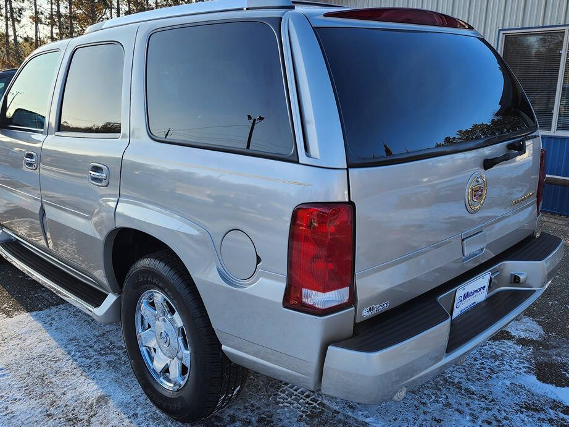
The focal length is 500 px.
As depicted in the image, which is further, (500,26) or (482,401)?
(500,26)

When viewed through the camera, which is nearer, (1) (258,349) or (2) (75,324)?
(1) (258,349)

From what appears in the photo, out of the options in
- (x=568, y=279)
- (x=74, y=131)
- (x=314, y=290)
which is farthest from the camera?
(x=568, y=279)

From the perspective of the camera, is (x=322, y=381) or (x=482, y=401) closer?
(x=322, y=381)

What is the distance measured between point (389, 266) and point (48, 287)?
91.1 inches

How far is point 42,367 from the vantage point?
3.05 m

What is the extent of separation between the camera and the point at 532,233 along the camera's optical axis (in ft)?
9.83

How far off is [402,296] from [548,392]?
1.41m

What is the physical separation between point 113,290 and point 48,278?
76cm

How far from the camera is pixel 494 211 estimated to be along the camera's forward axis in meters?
2.49

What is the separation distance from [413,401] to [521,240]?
1.09 metres

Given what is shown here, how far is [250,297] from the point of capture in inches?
78.2

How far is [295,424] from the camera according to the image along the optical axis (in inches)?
102

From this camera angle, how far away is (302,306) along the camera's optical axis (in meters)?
1.87

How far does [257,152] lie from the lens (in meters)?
2.01

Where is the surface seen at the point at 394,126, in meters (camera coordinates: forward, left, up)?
(2.04, -0.45, 0.35)

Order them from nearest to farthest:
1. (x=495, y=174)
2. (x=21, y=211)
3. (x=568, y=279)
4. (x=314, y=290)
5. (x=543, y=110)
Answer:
(x=314, y=290)
(x=495, y=174)
(x=21, y=211)
(x=568, y=279)
(x=543, y=110)

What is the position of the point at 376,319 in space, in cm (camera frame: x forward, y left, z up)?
(204, -37, -42)

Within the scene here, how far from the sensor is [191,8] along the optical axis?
95.9 inches

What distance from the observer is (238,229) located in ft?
6.57

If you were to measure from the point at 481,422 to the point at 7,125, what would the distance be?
3.78 meters

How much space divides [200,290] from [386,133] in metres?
1.02

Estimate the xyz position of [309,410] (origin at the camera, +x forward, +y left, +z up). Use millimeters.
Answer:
(2707, -132, -1038)
